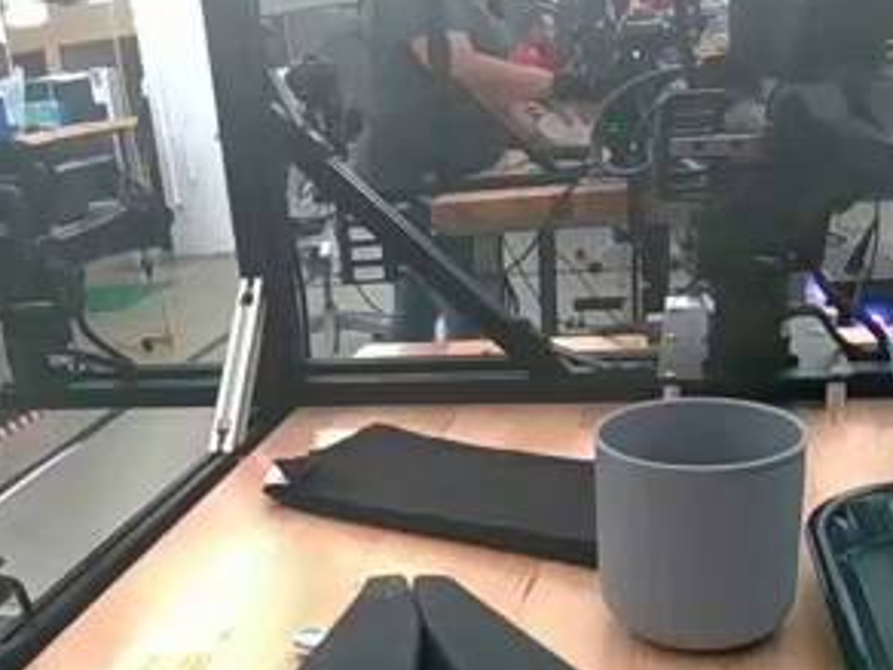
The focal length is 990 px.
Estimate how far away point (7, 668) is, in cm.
46.4
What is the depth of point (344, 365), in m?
0.831
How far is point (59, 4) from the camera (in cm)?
475.8
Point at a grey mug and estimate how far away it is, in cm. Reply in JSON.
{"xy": [723, 604], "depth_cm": 40.0}
